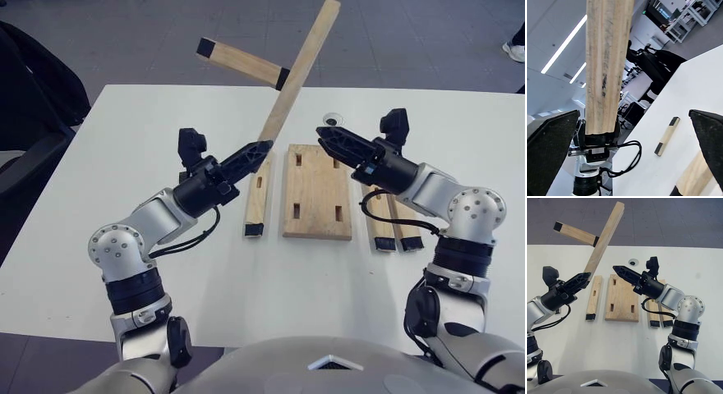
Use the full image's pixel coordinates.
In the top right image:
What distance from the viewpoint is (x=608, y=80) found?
149mm

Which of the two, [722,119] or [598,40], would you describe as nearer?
[722,119]

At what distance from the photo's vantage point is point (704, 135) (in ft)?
0.24

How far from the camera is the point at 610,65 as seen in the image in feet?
0.47

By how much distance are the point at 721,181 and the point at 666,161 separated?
0.31 meters

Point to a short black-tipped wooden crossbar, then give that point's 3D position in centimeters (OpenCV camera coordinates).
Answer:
(666, 141), at (13.2, 13.7, 37.3)

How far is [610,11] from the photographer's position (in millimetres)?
126

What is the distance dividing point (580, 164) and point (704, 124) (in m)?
0.30

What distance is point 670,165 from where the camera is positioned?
0.987 feet

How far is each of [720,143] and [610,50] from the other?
12.5cm

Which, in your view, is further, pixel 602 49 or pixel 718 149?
pixel 602 49

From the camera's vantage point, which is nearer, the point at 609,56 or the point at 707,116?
the point at 707,116

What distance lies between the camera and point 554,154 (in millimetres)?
70

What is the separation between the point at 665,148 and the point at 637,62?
2.652ft

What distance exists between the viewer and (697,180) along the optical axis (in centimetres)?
19.3

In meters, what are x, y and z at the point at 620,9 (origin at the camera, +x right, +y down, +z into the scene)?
(-0.004, -0.084, 0.126)

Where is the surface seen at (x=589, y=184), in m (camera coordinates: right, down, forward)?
(-0.087, 0.212, 0.301)

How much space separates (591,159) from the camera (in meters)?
0.27
